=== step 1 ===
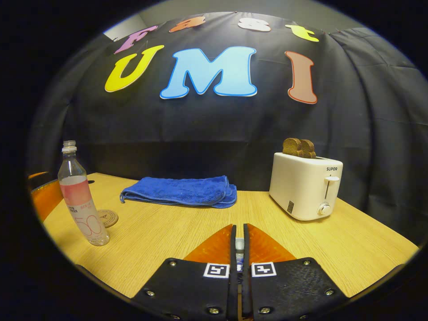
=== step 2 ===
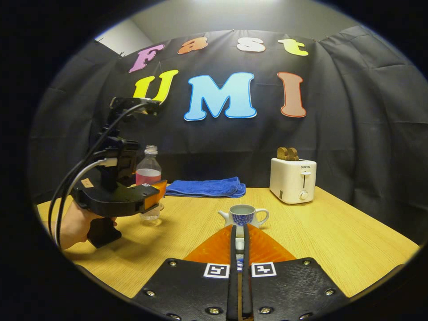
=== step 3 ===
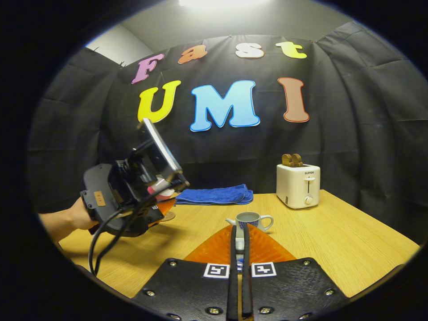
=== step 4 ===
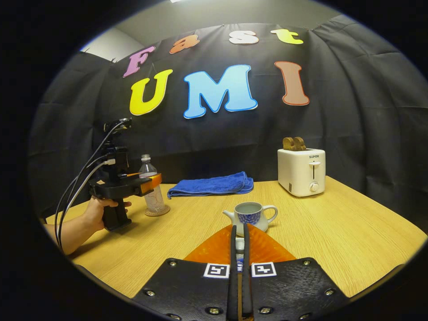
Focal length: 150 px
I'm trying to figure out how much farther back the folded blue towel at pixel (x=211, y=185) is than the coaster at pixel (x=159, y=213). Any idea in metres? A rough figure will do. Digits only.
0.17
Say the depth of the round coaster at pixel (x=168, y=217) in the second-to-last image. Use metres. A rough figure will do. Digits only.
0.44
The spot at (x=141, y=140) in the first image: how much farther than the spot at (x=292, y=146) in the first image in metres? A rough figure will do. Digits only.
0.18
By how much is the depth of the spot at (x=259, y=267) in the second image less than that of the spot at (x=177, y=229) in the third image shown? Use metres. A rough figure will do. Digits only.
0.31
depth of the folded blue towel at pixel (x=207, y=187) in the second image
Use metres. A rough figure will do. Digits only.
0.58
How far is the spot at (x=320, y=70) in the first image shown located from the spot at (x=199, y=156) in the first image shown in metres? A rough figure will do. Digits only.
0.71
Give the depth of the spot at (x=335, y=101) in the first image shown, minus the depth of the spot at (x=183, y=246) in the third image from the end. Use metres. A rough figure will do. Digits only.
0.16
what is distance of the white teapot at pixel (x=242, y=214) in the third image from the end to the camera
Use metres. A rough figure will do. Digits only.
0.27
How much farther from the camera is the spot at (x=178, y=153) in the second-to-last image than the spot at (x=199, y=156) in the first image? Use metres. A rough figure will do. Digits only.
0.26
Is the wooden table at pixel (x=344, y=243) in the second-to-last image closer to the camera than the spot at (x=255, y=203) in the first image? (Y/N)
Y.
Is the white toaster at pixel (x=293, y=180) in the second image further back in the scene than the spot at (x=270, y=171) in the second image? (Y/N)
N.
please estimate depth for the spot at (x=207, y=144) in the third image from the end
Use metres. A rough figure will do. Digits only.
0.69
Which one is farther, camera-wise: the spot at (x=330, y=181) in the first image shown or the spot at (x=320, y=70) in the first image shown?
spot at (x=320, y=70) in the first image shown
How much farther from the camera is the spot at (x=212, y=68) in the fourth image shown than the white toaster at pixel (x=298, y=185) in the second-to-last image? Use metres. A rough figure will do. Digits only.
0.23
